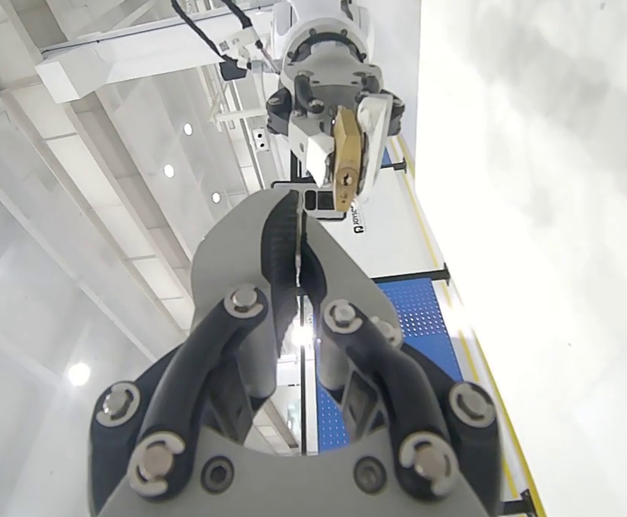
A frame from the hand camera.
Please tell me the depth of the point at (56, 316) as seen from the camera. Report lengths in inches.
137.3 in
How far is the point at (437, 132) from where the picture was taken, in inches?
23.4 in
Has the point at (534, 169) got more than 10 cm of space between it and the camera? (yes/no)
yes
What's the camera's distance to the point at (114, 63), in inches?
121.9 in
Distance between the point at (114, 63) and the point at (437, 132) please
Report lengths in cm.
361.7 cm
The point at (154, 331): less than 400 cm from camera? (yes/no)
no
